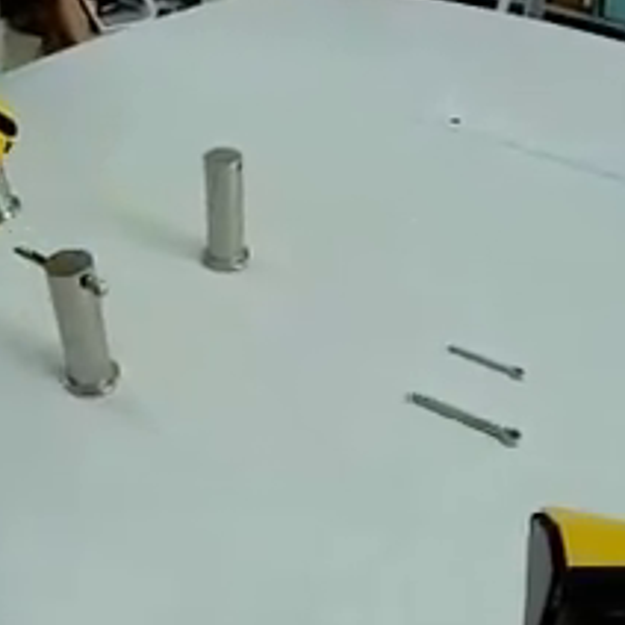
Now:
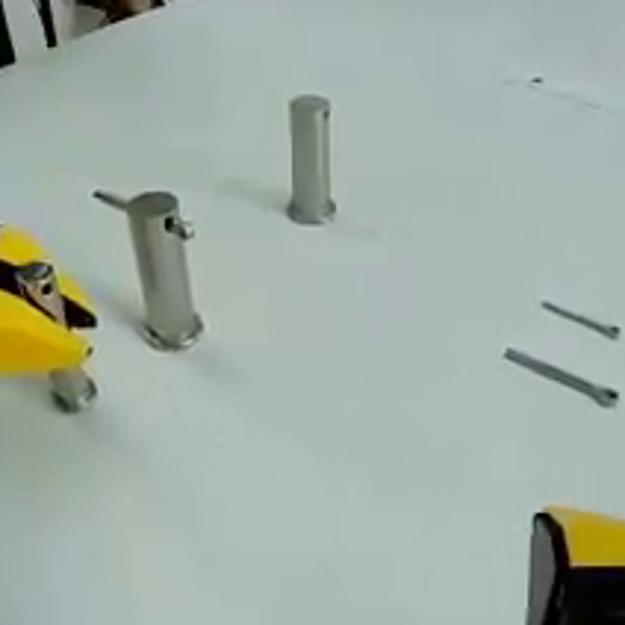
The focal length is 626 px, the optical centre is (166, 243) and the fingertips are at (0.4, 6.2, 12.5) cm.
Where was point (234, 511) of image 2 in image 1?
[153, 550]
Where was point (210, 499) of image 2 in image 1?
[130, 539]
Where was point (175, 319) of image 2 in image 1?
[93, 368]
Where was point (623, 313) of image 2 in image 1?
[529, 353]
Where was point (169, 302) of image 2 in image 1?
[87, 352]
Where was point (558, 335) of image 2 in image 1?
[462, 377]
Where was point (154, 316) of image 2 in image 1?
[73, 365]
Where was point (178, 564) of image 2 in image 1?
[102, 601]
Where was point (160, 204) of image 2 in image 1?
[76, 263]
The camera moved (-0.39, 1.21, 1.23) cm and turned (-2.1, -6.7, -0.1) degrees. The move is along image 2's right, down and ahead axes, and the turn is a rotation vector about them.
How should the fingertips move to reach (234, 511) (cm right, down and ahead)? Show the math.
Match in image 1: (153, 550)
Lens distortion: too large to triangulate
Depth ≈ 19.0 cm
Right of the camera ≈ 2.2 cm
Down from the camera ≈ 8.7 cm
From the fingertips = (right, down, depth) − fingertips = (2.2, 8.7, 19.0) − (0.4, 6.2, 12.5) = (1.8, 2.5, 6.5) cm
Would closing now pinch that exact spot? no
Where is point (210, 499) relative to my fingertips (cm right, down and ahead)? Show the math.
Match in image 1: (130, 539)
Lens distortion: too large to triangulate
Depth ≈ 19.5 cm
Right of the camera ≈ 1.5 cm
Down from the camera ≈ 8.5 cm
From the fingertips = (right, down, depth) − fingertips = (1.5, 8.5, 19.5) − (0.4, 6.2, 12.5) = (1.1, 2.3, 7.0) cm
Would closing now pinch that exact spot? no
